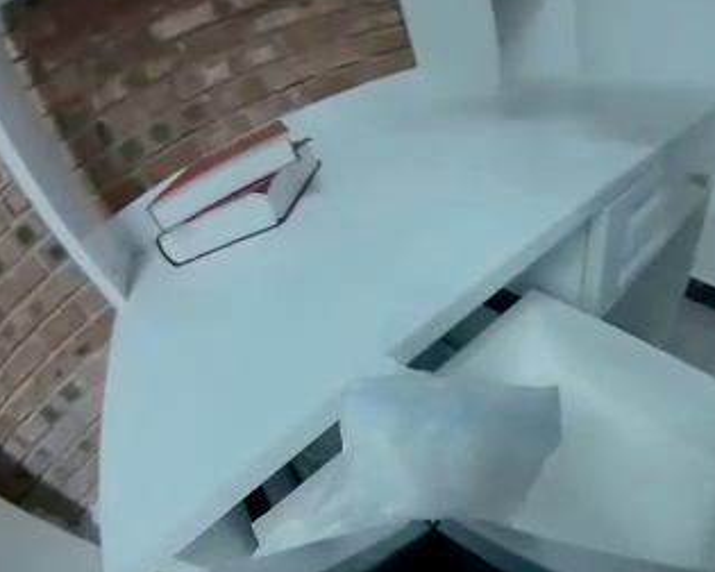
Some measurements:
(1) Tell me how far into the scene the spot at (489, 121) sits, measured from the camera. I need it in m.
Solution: 0.455 meters
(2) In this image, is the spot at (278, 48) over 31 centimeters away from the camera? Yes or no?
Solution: yes
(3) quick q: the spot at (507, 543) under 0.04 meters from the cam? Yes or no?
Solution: no
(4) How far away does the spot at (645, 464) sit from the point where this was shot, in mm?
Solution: 208 millimeters
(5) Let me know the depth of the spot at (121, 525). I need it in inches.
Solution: 5.6 inches
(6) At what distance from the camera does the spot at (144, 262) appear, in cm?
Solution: 49.5 centimeters
